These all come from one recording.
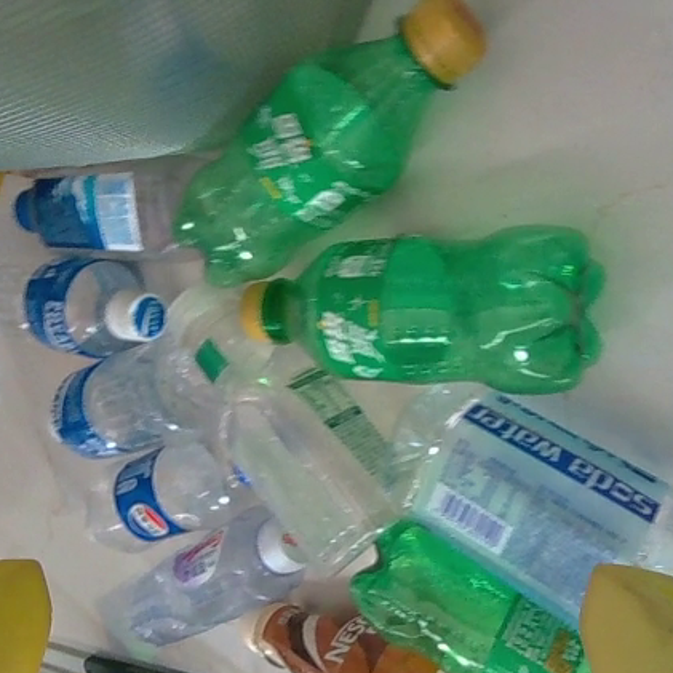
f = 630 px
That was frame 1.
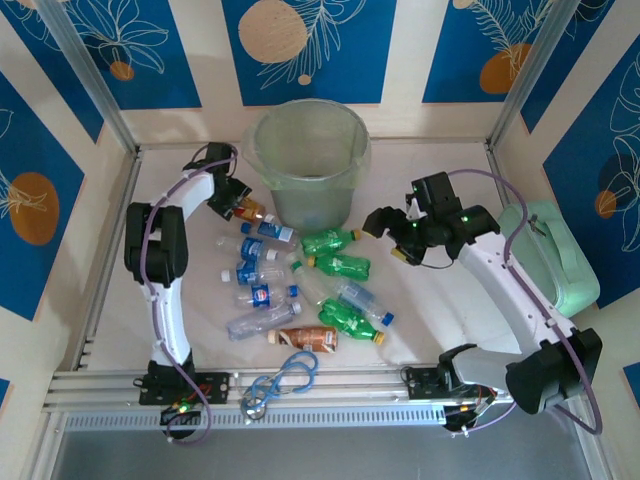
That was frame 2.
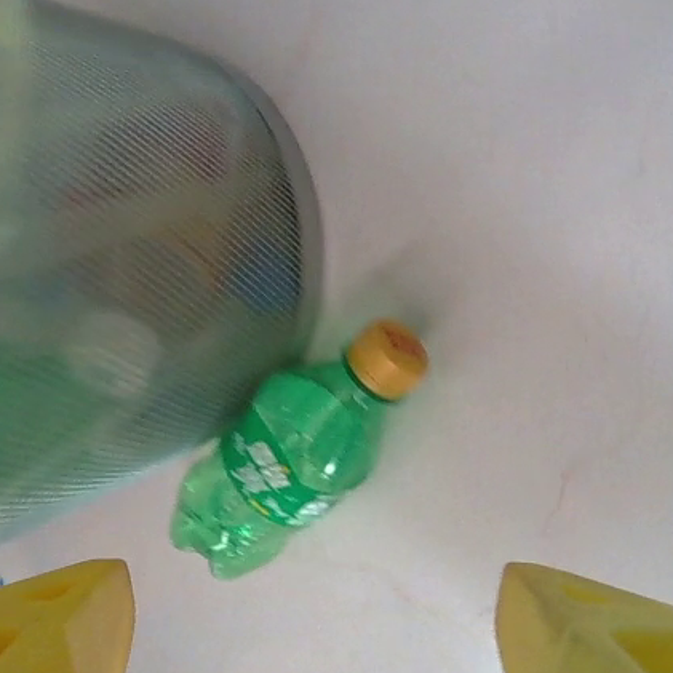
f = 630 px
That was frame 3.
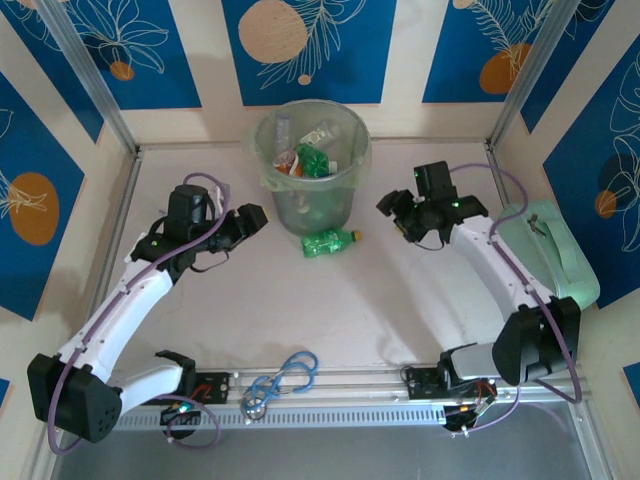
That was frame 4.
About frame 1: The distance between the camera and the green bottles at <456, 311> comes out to 22.5 centimeters.
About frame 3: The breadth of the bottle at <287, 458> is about 5.8 centimeters.
